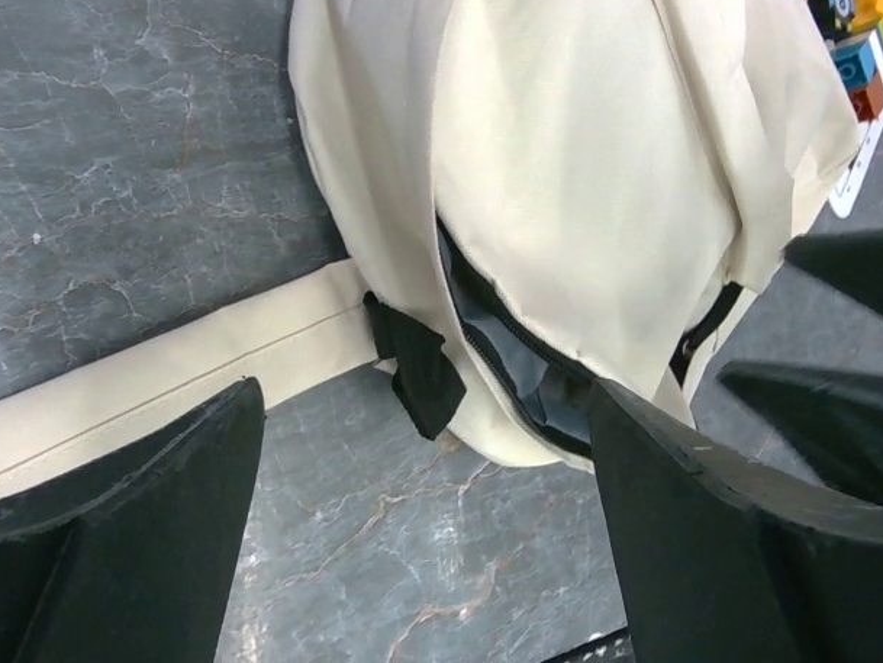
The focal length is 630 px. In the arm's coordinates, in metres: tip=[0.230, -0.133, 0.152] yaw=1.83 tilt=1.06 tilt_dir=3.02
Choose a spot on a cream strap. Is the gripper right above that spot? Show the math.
Cream strap: pixel (290, 337)
Spot straight below the gripper: (243, 379)
Error right in the image: about 0.020 m
Error up in the image: about 0.018 m
Image right, in the arm's axes = (cos(yaw), sin(yaw)) = (cos(1.83), sin(1.83)) = (-0.256, 0.967)
Image up, in the arm's axes = (-sin(yaw), cos(yaw)) = (-0.967, -0.256)
Move = error right * image right + error up * image up = 0.020 * (-0.256, 0.967) + 0.018 * (-0.967, -0.256) = (-0.023, 0.015) m
Target = tip + move = (0.230, -0.133) + (-0.023, 0.015) = (0.207, -0.118) m
Length of the move = sqrt((-0.023)^2 + 0.015^2) = 0.027 m
Lined up (within 0.02 m)? 0.027 >= 0.02, so no
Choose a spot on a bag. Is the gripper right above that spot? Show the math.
Bag: pixel (580, 134)
Spot straight below the gripper: (243, 379)
Error right in the image: about 0.123 m
Error up in the image: about 0.107 m
Image right, in the arm's axes = (cos(yaw), sin(yaw)) = (cos(1.83), sin(1.83)) = (-0.256, 0.967)
Image up, in the arm's axes = (-sin(yaw), cos(yaw)) = (-0.967, -0.256)
Move = error right * image right + error up * image up = 0.123 * (-0.256, 0.967) + 0.107 * (-0.967, -0.256) = (-0.135, 0.092) m
Target = tip + move = (0.230, -0.133) + (-0.135, 0.092) = (0.095, -0.041) m
Length of the move = sqrt((-0.135)^2 + 0.092^2) = 0.163 m
Lined up (within 0.02 m)? 0.163 >= 0.02, so no
